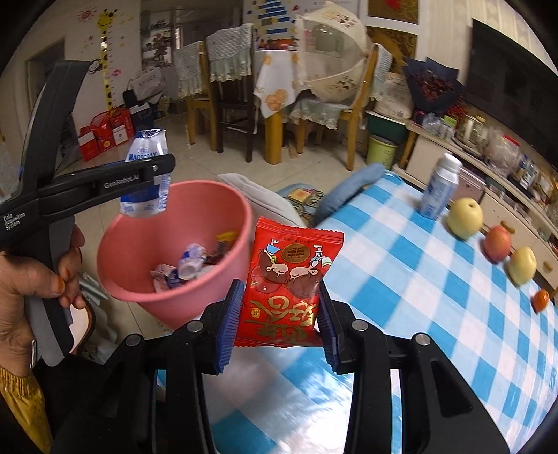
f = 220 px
Prompt: Does the surface at x=284, y=356 appear deeper in the image than the surface at x=177, y=110?
Response: no

Prompt: Does the surface at x=167, y=113 appear deeper in the image than the surface at x=386, y=61?
Response: yes

Prompt: Does the surface at x=160, y=118 appear deeper in the image than the surface at x=370, y=317?
Response: yes

